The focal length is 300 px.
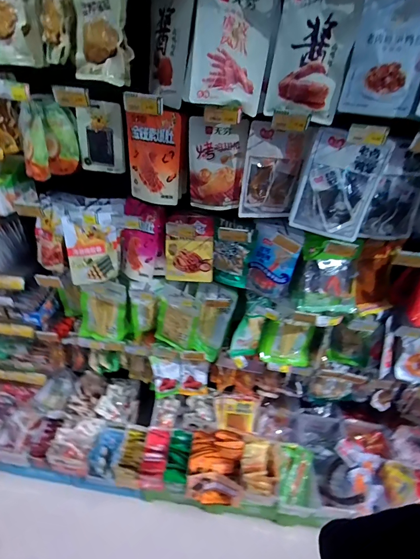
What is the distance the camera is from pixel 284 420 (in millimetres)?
1446

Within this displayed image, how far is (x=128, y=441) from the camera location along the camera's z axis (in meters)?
1.275

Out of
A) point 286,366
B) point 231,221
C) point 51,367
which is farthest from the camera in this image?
point 51,367

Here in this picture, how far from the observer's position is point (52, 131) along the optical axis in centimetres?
89.5

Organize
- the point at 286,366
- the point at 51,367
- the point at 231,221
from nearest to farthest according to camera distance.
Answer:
the point at 231,221 → the point at 286,366 → the point at 51,367

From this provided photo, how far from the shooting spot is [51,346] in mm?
1251

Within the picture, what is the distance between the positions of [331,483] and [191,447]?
0.599 metres

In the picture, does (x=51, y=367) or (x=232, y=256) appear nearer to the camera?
(x=232, y=256)

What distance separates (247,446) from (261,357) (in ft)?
1.386

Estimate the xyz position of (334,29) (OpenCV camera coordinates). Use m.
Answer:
(0.280, -0.561, 0.678)

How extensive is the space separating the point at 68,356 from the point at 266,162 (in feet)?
3.565

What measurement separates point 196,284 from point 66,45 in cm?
77.3

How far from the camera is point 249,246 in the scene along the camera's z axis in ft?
3.278

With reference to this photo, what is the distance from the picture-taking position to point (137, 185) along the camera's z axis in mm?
949

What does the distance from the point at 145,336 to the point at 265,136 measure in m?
0.847

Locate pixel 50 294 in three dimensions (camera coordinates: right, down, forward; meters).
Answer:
(-0.630, 0.059, 1.191)

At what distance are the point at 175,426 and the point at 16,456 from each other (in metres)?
0.650

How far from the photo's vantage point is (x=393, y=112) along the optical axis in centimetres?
70.7

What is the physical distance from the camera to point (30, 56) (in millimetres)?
741

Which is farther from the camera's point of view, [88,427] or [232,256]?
[88,427]

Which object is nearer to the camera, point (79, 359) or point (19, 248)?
point (19, 248)

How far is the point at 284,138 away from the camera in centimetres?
83.0

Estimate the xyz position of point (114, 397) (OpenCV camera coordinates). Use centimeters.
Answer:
(-45.2, 56.0, 142.5)
